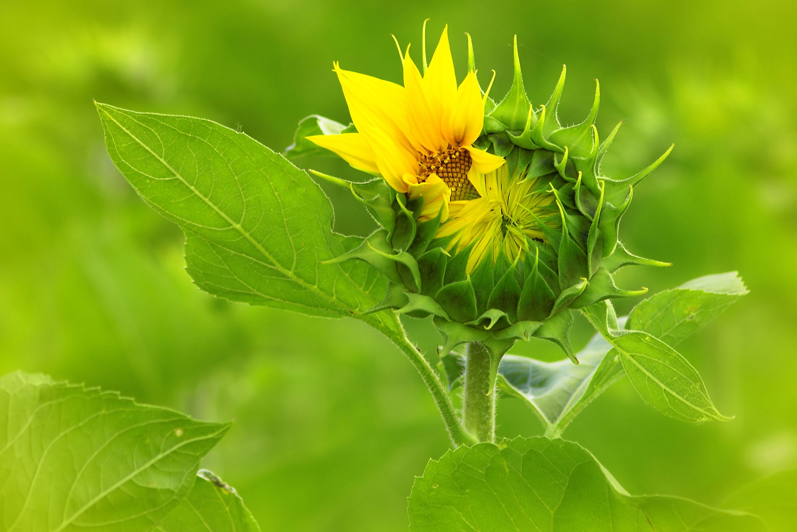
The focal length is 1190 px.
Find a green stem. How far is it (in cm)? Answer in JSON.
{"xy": [428, 379], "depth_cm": 41.6}
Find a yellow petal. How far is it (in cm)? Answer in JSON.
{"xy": [381, 123], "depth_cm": 37.5}
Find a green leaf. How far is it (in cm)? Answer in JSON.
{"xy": [237, 214], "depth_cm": 39.8}
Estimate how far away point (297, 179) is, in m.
0.40
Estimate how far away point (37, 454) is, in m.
0.39
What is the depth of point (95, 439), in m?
0.39
